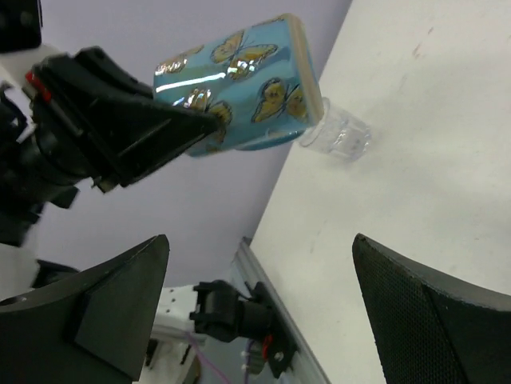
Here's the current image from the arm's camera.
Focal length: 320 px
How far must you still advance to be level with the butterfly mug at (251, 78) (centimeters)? 11.2
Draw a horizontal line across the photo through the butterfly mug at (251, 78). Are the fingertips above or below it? below
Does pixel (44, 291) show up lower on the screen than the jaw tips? yes
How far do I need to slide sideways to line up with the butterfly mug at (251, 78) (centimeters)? left 0.6
